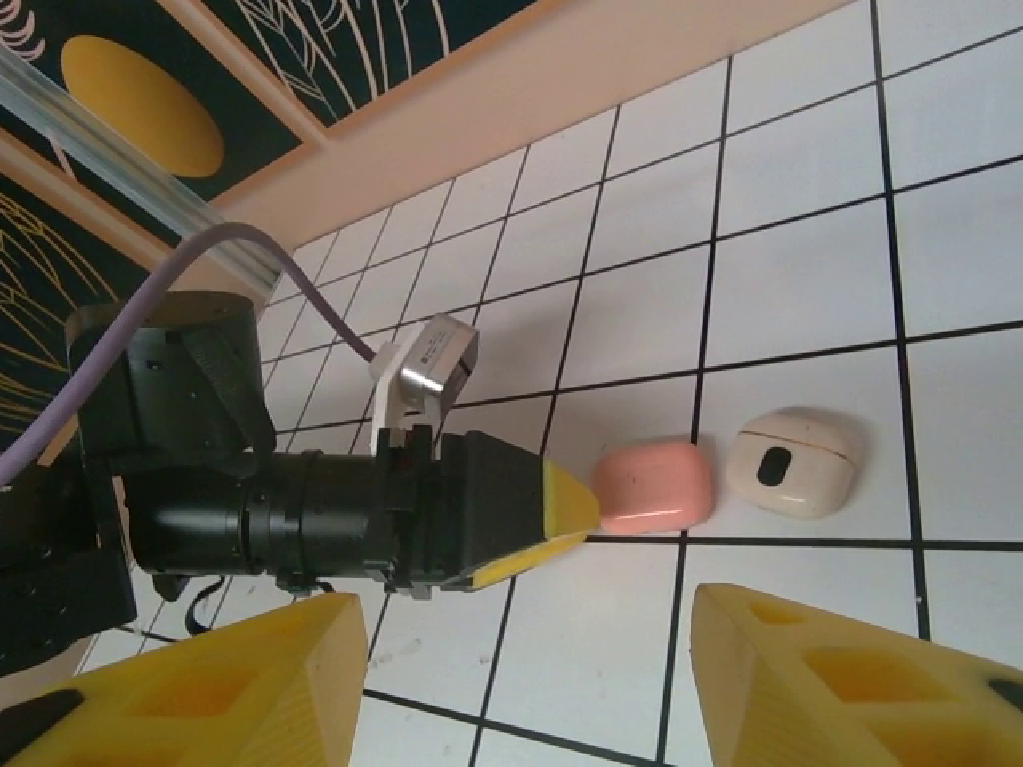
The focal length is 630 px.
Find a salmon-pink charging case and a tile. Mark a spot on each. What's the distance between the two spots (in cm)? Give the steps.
Salmon-pink charging case: at (651, 488), depth ~ 31.1 cm
Tile: at (804, 286), depth ~ 34.8 cm
Offset in the image plane ~ 14.1 cm
Depth offset = 34.8 - 31.1 = 3.7 cm
Distance = sqrt(offset in the image plane**2 + depth offset**2) = sqrt(14.1**2 + 3.7**2) = 14.6 cm
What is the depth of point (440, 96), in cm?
60.1
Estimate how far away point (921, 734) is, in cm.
5.6
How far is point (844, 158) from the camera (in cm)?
37.8
